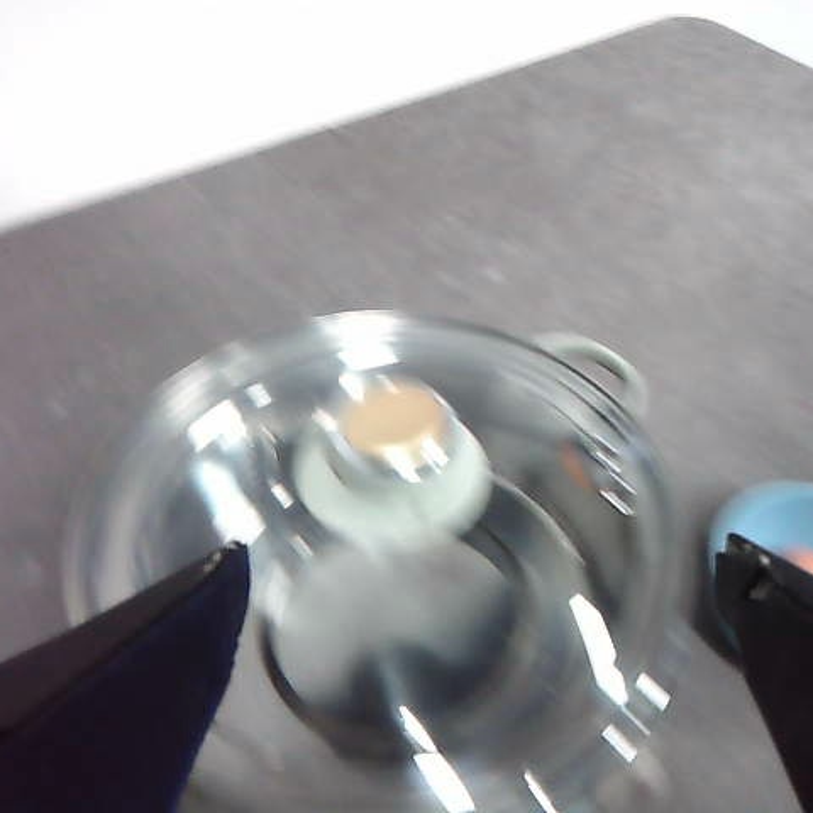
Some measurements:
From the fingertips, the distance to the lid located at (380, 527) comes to 15.2 cm.
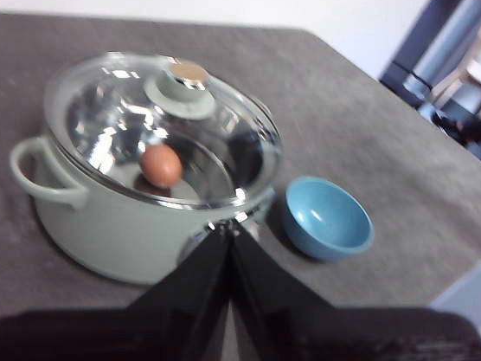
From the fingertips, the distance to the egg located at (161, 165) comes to 29.7 cm.
